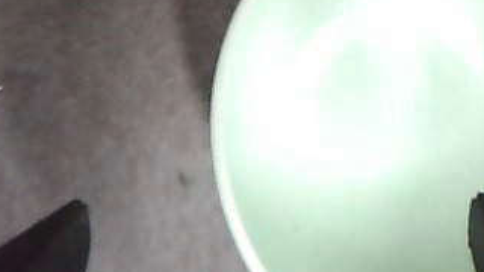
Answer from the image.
Operator: What's the approach-axis offset to the green bowl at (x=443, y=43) from the fingertips?
Robot: 11.8 centimeters
Operator: Sideways, where's the green bowl compared to the fingertips?
Robot: 5.5 centimeters to the right
